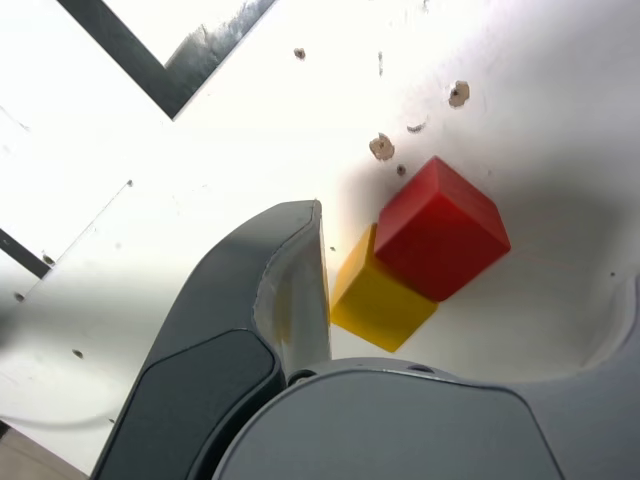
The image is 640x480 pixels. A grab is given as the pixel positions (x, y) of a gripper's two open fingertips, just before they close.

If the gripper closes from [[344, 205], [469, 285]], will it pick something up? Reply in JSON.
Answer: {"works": true}

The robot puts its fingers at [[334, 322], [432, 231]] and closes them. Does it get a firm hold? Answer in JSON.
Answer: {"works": false, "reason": "finger_hits_object"}

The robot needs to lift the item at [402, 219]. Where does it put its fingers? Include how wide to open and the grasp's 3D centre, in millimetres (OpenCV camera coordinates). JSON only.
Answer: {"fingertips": [[337, 219], [449, 301]], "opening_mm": 76, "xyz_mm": [41, 11, 205]}

